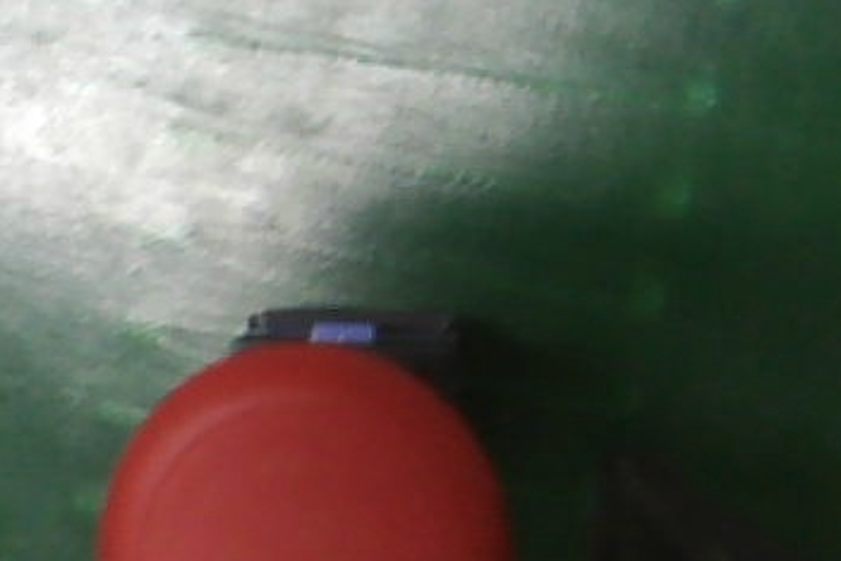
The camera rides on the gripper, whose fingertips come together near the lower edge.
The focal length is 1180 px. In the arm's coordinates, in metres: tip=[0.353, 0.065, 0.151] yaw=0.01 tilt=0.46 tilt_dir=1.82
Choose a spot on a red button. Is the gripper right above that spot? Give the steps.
Red button: at (305, 535)
Spot straight below the gripper: (284, 557)
Error right in the image ~ 0.003 m
Error up in the image ~ 0.004 m
Image right, in the arm's axes = (cos(yaw), sin(yaw)) = (cos(0.01), sin(0.01)) = (1.000, 0.010)
Image up, in the arm's axes = (-sin(yaw), cos(yaw)) = (-0.010, 1.000)
Move = error right * image right + error up * image up = 0.003 * (1.000, 0.010) + 0.004 * (-0.010, 1.000) = (0.003, 0.004) m
Goal = tip + move = (0.353, 0.065) + (0.003, 0.004) = (0.356, 0.069) m
Length of the move = sqrt(0.003**2 + 0.004**2) = 0.005 m
Lined up (within 0.02 m)? 0.005 < 0.02, so yes
